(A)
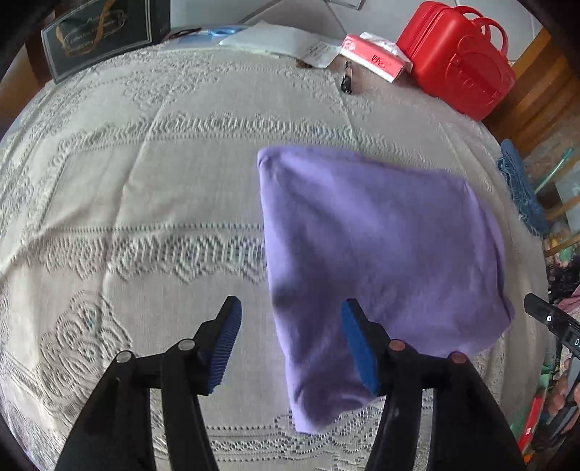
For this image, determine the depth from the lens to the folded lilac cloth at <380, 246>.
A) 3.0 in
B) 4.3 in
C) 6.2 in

C)

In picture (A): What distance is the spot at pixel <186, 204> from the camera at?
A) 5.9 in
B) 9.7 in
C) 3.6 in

A)

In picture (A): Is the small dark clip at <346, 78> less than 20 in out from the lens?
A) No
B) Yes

B)

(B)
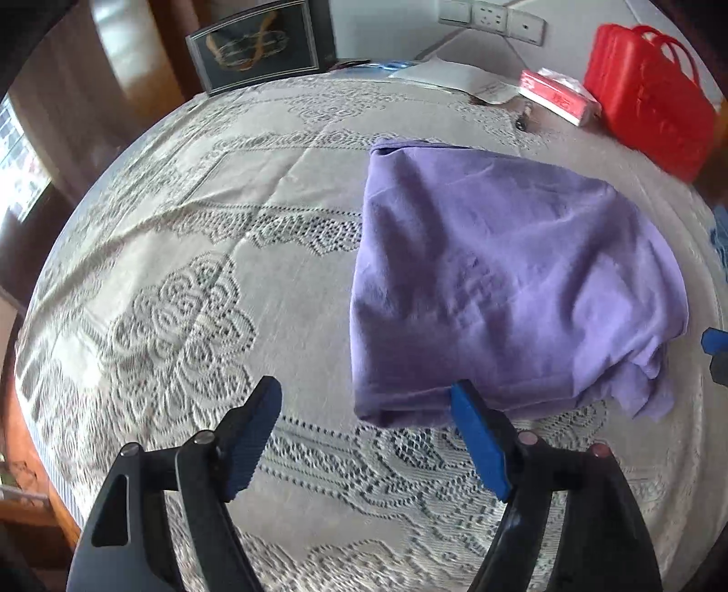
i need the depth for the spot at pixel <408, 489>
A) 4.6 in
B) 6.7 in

A)

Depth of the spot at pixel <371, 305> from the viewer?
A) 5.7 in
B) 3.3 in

A)

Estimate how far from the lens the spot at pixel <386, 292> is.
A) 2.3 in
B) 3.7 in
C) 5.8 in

C)

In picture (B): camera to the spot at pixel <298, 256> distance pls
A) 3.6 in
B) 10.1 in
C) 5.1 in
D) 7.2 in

D)

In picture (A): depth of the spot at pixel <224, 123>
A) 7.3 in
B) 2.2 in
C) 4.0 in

A)

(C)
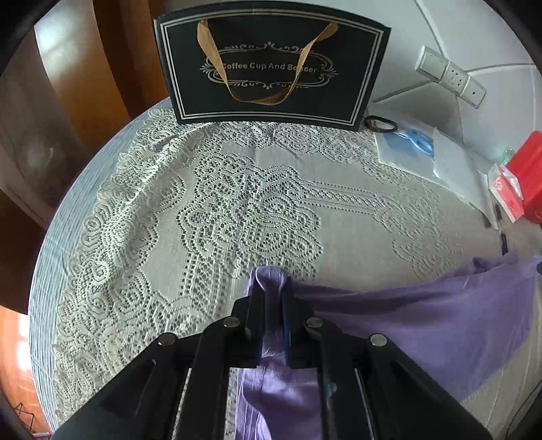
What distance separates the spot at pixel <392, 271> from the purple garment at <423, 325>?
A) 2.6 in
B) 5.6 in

A)

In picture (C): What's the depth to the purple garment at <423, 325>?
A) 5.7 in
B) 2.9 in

A)

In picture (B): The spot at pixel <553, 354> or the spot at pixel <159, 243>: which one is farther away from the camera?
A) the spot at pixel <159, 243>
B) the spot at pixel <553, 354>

A)

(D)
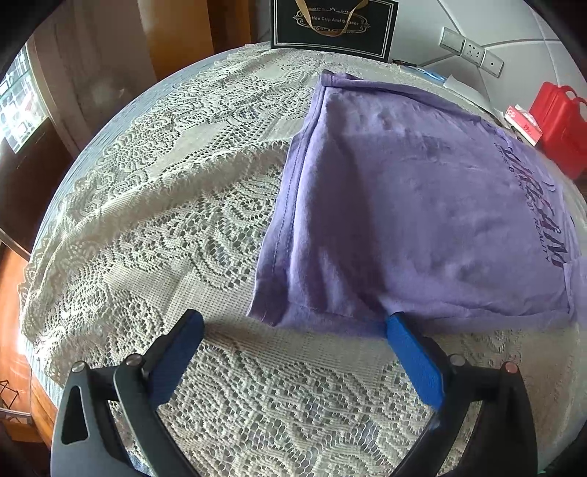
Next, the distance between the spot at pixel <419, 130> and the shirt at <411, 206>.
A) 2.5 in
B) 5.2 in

B)

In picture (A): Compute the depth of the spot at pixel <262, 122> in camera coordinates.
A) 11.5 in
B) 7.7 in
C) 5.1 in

B)

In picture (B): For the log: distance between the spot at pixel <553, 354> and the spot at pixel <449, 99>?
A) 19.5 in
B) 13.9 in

B)

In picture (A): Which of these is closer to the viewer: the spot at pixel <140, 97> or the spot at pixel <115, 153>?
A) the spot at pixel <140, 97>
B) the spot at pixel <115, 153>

B)

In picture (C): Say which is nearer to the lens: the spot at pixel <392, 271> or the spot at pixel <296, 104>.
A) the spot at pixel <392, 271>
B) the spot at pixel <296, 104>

A)

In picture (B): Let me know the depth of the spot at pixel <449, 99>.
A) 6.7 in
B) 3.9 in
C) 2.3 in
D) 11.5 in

D)

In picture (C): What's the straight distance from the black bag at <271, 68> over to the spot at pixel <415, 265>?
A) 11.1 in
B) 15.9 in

A)

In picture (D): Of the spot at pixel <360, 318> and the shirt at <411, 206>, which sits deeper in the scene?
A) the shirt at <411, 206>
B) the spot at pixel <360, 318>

A)

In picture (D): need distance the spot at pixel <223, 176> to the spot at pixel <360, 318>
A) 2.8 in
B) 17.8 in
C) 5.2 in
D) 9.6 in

C)

